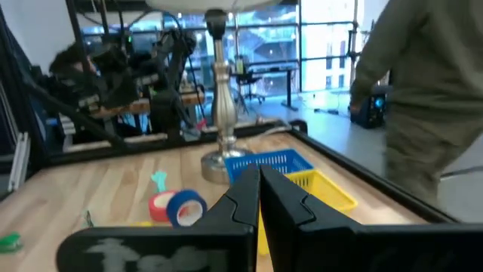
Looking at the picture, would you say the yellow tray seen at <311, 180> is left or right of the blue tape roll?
Right.
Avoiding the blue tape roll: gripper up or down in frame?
Up.
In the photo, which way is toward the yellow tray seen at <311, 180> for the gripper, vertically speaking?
Down.
